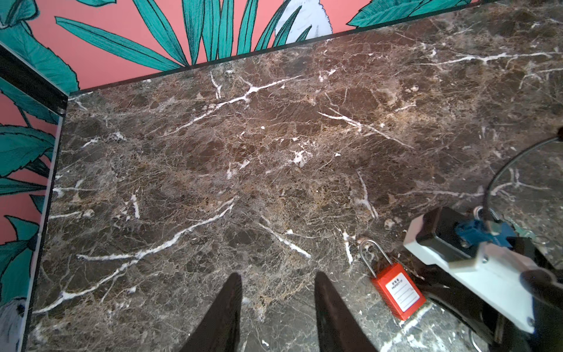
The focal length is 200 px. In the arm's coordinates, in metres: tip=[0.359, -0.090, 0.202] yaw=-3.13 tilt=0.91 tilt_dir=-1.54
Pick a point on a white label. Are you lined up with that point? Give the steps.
White label: pixel (399, 287)
Going straight down, the gripper lands at: (276, 275)
Offset right in the image: about 0.149 m
Offset up in the image: about -0.014 m
Image right, in the arm's axes = (cos(yaw), sin(yaw)) = (cos(-3.13), sin(-3.13)) = (-1.000, -0.012)
Image up, in the arm's axes = (-sin(yaw), cos(yaw)) = (0.012, -1.000)
Move = offset right * image right + offset up * image up = 0.149 * (-1.000, -0.012) + (-0.014) * (0.012, -1.000) = (-0.149, 0.012) m
New position = tip + move = (0.359, -0.090) + (-0.149, 0.012) = (0.210, -0.078) m
Distance to move = sqrt((-0.149)^2 + 0.012^2) = 0.149 m
Lined up (within 0.02 m)? 0.149 >= 0.02, so no
